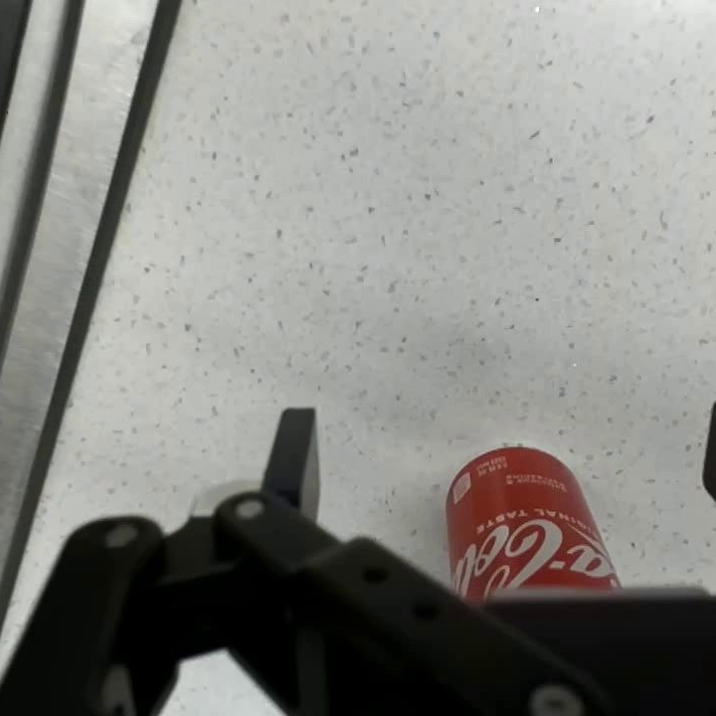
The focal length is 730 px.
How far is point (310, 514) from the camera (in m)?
0.14
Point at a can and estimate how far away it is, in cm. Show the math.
Location: (523, 517)
Endpoints: (447, 527), (590, 516)
Span in the image = sqrt((590 - 447)^2 + (527 - 516)^2) = 143 px
True span ≈ 5.4 cm
Distance from the camera = focal length * true span / span in the image = 730 * 5.4 / 143 = 27.6 cm
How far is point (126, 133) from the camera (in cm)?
24.8
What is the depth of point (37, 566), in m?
0.32
